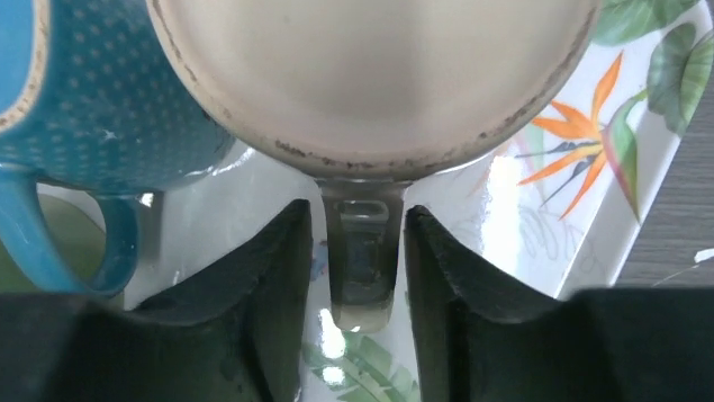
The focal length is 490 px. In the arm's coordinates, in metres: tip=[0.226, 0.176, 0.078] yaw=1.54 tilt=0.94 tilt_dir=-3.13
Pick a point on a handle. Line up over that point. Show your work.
Handle: pixel (2, 184)
Going straight down, the gripper lands at: (356, 215)
Gap right in the picture ~ -0.091 m
Gap up in the picture ~ 0.009 m
Picture right, in the arm's axes = (cos(yaw), sin(yaw)) = (cos(1.54), sin(1.54)) = (0.031, 1.000)
Picture up, in the arm's axes = (-sin(yaw), cos(yaw)) = (-1.000, 0.031)
Move = gap right * picture right + gap up * picture up = -0.091 * (0.031, 1.000) + 0.009 * (-1.000, 0.031) = (-0.012, -0.091) m
Target = tip + move = (0.226, 0.176) + (-0.012, -0.091) = (0.214, 0.085) m
Length of the move = sqrt((-0.012)**2 + (-0.091)**2) = 0.092 m
Lined up before moving (within 0.02 m)? 0.092 >= 0.02, so no
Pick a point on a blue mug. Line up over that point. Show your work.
Blue mug: pixel (43, 94)
Going straight down, the gripper lands at: (356, 215)
Gap right in the picture ~ -0.068 m
Gap up in the picture ~ 0.030 m
Picture right, in the arm's axes = (cos(yaw), sin(yaw)) = (cos(1.54), sin(1.54)) = (0.031, 1.000)
Picture up, in the arm's axes = (-sin(yaw), cos(yaw)) = (-1.000, 0.031)
Move = gap right * picture right + gap up * picture up = -0.068 * (0.031, 1.000) + 0.030 * (-1.000, 0.031) = (-0.032, -0.067) m
Target = tip + move = (0.226, 0.176) + (-0.032, -0.067) = (0.194, 0.109) m
Length of the move = sqrt((-0.032)**2 + (-0.067)**2) = 0.074 m
Lined up before moving (within 0.02 m)? 0.074 >= 0.02, so no
